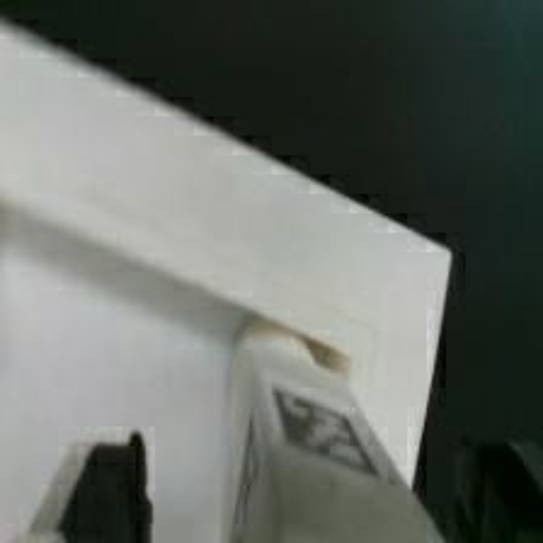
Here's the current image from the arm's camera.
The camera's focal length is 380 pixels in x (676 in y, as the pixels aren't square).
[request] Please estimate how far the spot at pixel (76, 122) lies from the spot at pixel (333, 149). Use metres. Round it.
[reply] ~0.09 m.
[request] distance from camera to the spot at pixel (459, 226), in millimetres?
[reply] ~153 mm.
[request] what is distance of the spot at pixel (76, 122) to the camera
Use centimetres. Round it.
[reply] ~11 cm.
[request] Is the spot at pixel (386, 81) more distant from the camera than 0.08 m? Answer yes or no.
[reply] Yes.
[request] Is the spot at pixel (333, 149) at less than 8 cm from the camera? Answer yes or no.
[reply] No.
